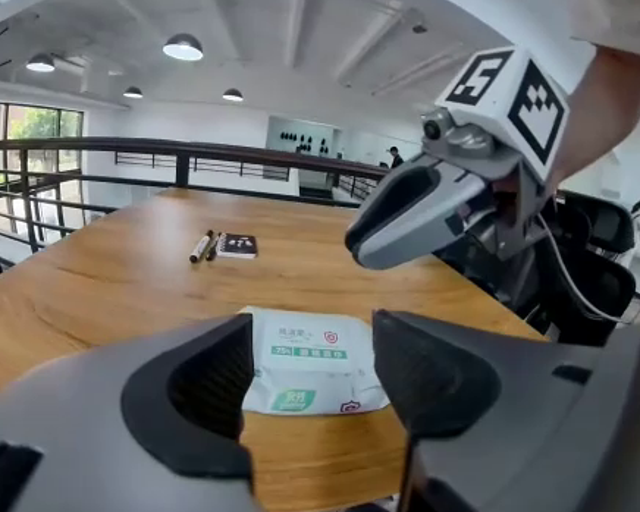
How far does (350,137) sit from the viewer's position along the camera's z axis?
6.217 m

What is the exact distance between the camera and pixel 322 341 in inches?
9.88

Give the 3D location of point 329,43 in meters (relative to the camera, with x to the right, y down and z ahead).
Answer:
(0.228, -4.523, 3.389)

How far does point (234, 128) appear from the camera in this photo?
5427 millimetres

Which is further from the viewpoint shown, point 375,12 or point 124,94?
point 124,94

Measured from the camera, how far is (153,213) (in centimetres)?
57.2

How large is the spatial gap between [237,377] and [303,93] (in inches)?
268.38

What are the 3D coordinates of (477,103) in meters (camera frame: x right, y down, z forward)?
(0.105, -0.094, 0.104)

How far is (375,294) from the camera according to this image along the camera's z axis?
431 mm

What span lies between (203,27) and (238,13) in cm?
89.7

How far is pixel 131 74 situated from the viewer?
3.441 meters

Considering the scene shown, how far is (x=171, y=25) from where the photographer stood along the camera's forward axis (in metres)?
2.404

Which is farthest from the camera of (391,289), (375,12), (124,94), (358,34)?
(124,94)

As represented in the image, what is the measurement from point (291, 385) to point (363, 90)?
701.5 cm

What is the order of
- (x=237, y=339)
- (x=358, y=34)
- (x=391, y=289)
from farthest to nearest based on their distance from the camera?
(x=358, y=34)
(x=391, y=289)
(x=237, y=339)

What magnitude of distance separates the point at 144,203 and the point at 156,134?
690.1 cm

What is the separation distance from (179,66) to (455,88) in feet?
23.536

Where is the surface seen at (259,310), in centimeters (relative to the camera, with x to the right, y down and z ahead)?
(-7.6, 7.0, 27.6)

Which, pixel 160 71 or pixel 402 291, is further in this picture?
pixel 160 71

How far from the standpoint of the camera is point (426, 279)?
20.27 inches

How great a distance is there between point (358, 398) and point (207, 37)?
20.218 ft

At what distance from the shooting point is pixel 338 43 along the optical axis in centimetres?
334.0

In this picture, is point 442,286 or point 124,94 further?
point 124,94
